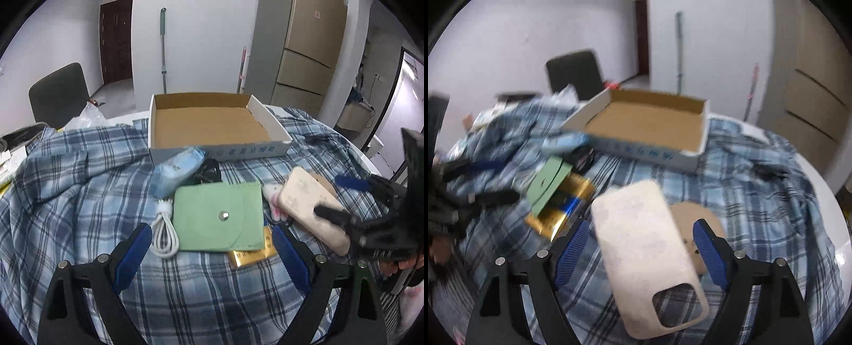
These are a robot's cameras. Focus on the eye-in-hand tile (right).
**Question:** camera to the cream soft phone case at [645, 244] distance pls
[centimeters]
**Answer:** approx. 12 cm

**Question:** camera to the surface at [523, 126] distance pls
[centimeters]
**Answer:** approx. 28 cm

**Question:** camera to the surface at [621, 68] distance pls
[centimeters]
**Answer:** approx. 283 cm

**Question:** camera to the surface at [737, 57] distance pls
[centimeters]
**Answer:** approx. 77 cm

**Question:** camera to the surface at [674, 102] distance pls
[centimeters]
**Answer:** approx. 33 cm

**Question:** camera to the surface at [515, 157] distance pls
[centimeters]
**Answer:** approx. 27 cm

